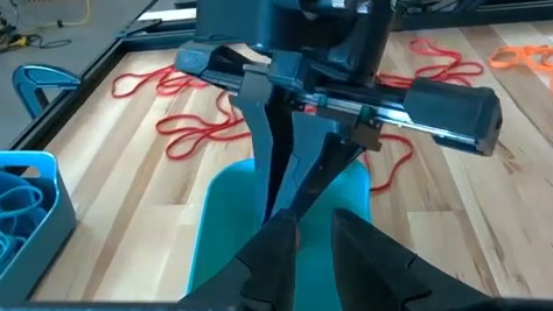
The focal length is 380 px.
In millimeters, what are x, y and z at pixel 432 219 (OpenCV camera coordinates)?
(116, 48, 277)

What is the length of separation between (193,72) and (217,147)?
157 millimetres

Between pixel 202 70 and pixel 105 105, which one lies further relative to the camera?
pixel 105 105

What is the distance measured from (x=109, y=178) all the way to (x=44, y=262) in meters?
0.101

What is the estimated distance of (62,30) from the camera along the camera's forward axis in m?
3.388

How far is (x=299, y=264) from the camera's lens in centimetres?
25.8

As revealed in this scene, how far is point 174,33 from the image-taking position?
0.588 m

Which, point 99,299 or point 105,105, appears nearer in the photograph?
point 99,299

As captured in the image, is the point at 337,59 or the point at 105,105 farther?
the point at 105,105

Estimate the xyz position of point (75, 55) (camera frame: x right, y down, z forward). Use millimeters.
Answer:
(-1534, -766, 2903)

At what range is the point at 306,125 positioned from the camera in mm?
184

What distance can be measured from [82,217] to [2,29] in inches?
161.66

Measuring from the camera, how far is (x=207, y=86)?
0.477 meters

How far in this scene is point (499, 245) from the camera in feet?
0.829

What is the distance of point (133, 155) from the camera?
0.382 meters

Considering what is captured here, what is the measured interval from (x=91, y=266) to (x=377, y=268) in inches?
10.63

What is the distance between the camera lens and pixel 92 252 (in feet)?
0.953
